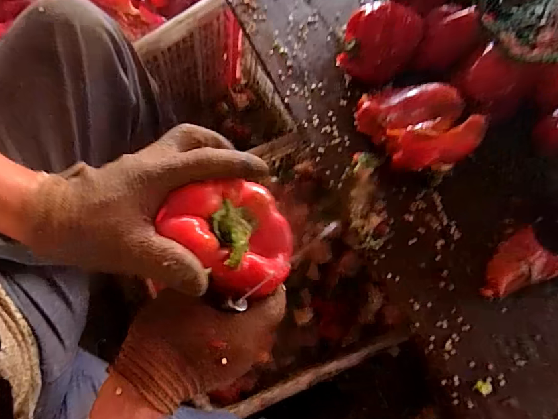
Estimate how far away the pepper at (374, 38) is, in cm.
54.6
